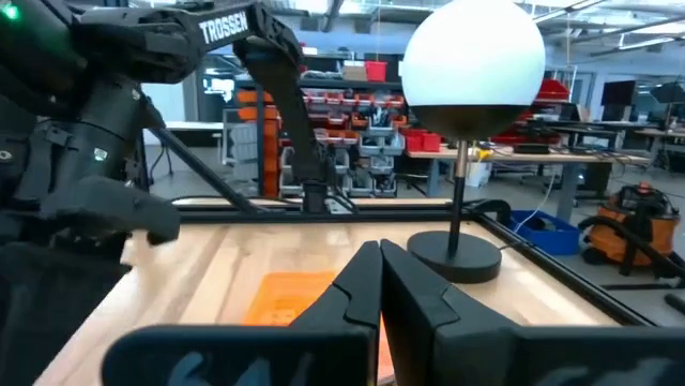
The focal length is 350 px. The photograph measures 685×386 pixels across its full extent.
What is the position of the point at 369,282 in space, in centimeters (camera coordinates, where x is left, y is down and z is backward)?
(-0.6, 1.9, -7.5)

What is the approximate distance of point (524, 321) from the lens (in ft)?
1.416

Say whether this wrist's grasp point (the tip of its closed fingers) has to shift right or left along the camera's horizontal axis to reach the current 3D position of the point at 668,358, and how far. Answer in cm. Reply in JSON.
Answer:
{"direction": "right", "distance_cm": 2.3}

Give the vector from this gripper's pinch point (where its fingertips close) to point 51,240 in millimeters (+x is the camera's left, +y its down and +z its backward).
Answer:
(180, 8, -90)

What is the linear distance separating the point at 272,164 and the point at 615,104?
3.818m

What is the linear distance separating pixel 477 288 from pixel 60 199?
1.614 feet

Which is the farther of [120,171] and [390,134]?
[390,134]

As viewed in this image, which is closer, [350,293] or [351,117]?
[350,293]

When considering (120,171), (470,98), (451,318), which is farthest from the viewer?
(470,98)

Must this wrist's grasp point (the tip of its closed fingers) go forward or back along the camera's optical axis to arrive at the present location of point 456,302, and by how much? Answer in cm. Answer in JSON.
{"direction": "back", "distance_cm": 4.3}

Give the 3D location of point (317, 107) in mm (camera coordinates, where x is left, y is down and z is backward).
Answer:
(179, -582, -2334)

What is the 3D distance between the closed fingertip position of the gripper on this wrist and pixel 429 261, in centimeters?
45.2

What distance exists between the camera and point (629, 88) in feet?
12.168

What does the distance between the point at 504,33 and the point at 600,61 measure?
18.894 feet

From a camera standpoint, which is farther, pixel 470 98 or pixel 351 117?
pixel 351 117

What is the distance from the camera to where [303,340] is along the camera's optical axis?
0.035 meters

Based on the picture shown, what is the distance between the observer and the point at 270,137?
2.656 metres

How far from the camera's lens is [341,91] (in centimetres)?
232.6

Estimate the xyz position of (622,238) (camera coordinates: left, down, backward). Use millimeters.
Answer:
(-1928, 305, -2383)

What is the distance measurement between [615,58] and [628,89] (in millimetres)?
1476

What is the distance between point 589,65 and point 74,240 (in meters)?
6.145

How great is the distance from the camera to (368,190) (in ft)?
7.747

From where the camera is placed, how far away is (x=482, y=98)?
451 millimetres

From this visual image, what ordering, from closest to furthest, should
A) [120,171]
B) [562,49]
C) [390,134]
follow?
[120,171] < [390,134] < [562,49]

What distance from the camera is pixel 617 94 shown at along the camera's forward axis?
379.1 centimetres

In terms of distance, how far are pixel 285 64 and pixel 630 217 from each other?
276.6 cm

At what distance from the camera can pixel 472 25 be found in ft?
1.453
